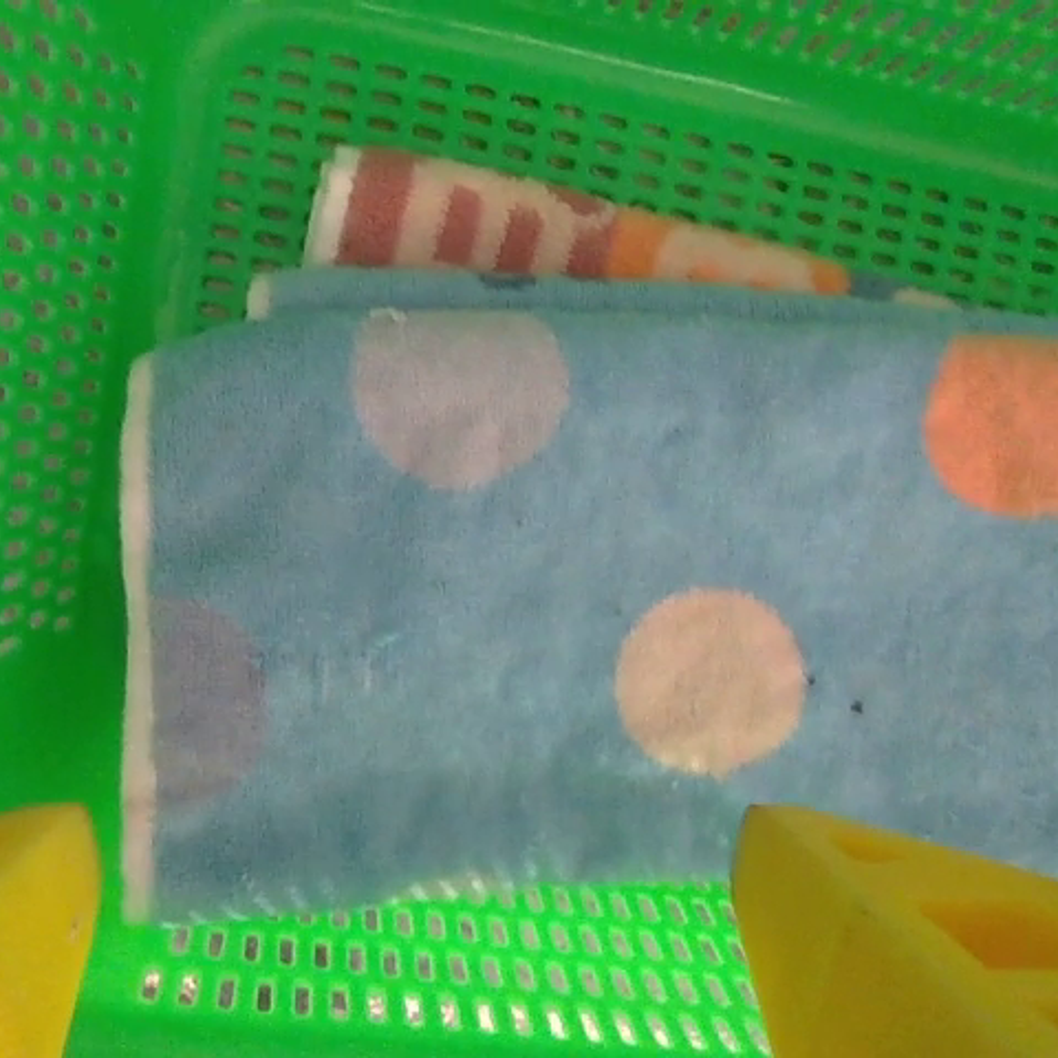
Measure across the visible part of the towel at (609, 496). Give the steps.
Real size ≈ 13.3 cm
Edges: (608, 286), (612, 878)
Apparent size = √((612 − 608)² + (878 − 286)²) = 592 px
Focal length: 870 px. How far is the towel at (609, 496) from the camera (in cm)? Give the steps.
Distance = focal length × real size / apparent size = 870 × 13.3 / 592 = 19.5 cm
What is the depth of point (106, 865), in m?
0.177
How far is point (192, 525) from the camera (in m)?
0.172
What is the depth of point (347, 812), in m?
0.180
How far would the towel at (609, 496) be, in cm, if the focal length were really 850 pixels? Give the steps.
Distance = focal length × real size / apparent size = 850 × 13.3 / 592 = 19.1 cm
